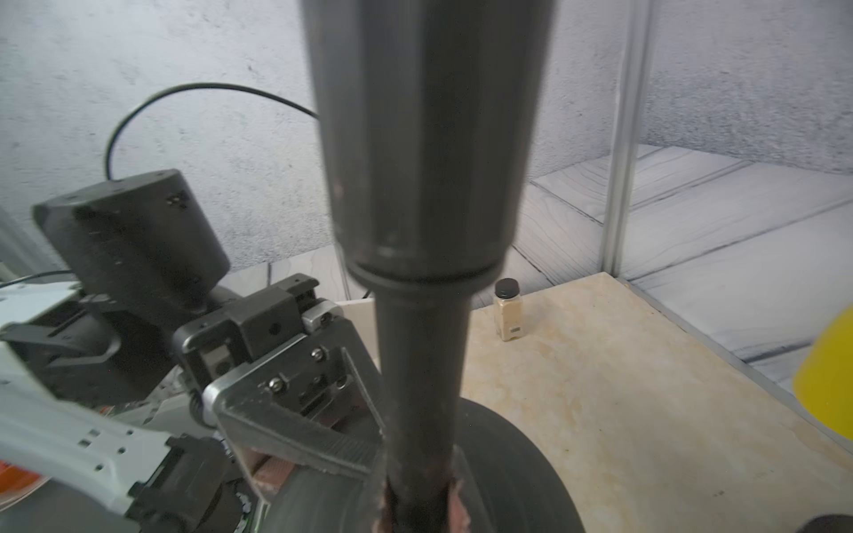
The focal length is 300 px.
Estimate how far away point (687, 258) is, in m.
0.51
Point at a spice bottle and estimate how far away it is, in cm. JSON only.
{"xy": [508, 295], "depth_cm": 52.3}
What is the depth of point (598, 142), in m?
0.56
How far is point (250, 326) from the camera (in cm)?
13.0
